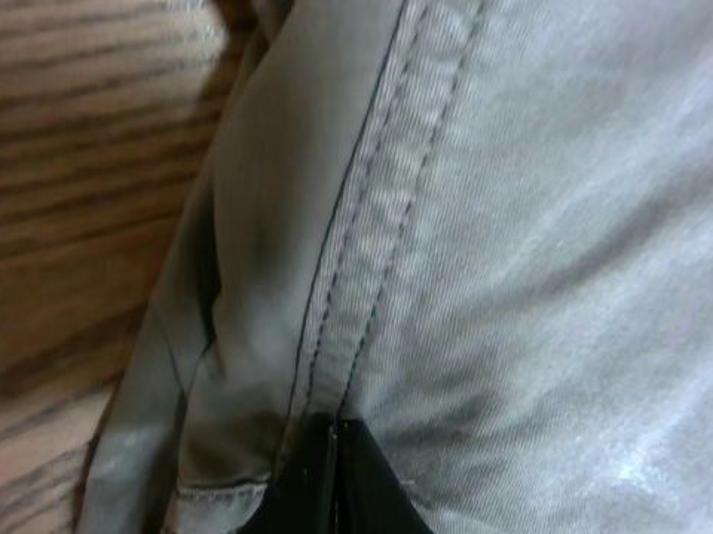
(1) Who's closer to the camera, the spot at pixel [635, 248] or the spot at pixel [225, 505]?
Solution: The spot at pixel [225, 505]
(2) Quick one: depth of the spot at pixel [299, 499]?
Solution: 6.1 centimetres
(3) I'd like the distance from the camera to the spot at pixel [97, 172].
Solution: 8.0 centimetres
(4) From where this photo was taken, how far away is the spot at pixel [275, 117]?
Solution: 8.3 centimetres
